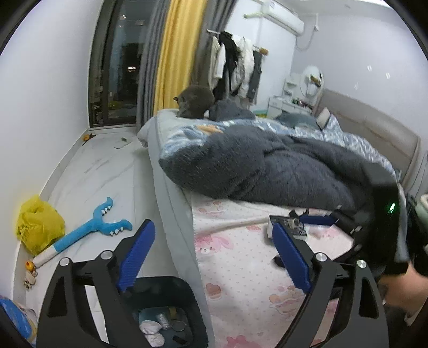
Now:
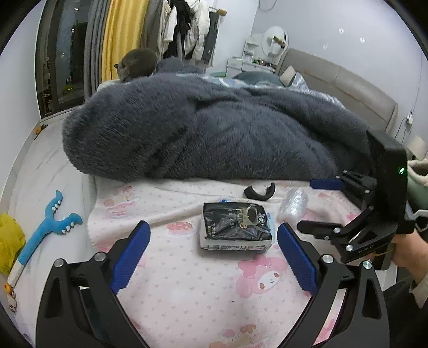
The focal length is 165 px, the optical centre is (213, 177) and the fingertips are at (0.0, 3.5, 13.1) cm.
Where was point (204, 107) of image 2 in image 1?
[267, 155]
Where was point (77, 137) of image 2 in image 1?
[195, 164]
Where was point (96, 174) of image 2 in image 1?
[196, 190]
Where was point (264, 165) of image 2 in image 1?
[303, 197]
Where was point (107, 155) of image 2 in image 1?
[213, 179]
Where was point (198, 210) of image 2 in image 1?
[264, 220]
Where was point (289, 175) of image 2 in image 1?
[318, 205]
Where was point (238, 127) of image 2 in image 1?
[288, 171]
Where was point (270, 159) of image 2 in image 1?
[307, 193]
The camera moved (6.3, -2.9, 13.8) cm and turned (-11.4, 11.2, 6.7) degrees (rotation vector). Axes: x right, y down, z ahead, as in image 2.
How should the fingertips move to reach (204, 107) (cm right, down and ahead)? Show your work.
In image 1: (267, 155)
Lens distortion: too large to triangulate
Depth by eye: about 26.6 cm
Right of the camera: about -1.5 cm
Down from the camera: about -12.1 cm
From the fingertips = (right, down, depth) - fingertips = (-1.5, -12.1, 26.6) - (0.0, 3.5, 13.1) = (-1.5, -15.6, 13.5) cm
Would closing now pinch that exact spot? no
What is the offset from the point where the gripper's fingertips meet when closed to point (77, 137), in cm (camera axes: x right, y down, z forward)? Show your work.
In image 1: (195, 164)
Lens distortion: too large to triangulate
Depth by eye: about 14.1 cm
Right of the camera: about -15.8 cm
Down from the camera: about -4.7 cm
From the fingertips = (right, down, depth) - fingertips = (-15.8, -4.7, 14.1) - (0.0, 3.5, 13.1) = (-15.8, -8.2, 1.0) cm
Would closing now pinch that exact spot? no
